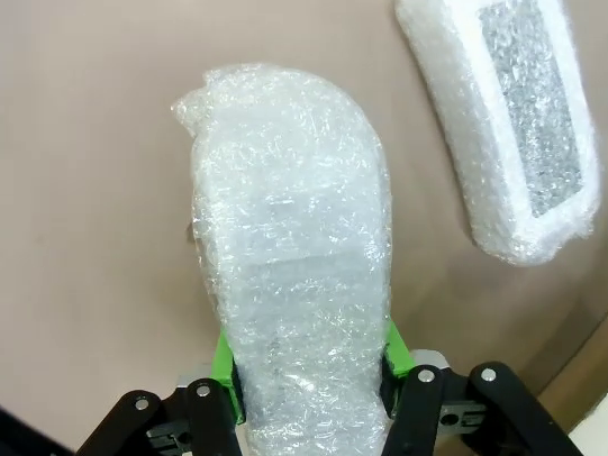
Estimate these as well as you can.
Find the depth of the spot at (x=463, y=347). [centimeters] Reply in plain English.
Roughly 27.9 cm from the viewpoint.
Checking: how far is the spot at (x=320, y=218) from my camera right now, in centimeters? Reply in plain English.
It's roughly 11.3 cm from the lens.
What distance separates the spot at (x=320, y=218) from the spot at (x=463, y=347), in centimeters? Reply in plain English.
I get 22.1 cm.
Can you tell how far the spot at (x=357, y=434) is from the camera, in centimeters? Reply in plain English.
Somewhere near 12.9 cm.
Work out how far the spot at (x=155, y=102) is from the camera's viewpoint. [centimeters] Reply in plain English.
Close to 19.4 cm.
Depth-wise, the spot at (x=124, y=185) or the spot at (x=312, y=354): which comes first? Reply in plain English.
The spot at (x=312, y=354), by the look of it.
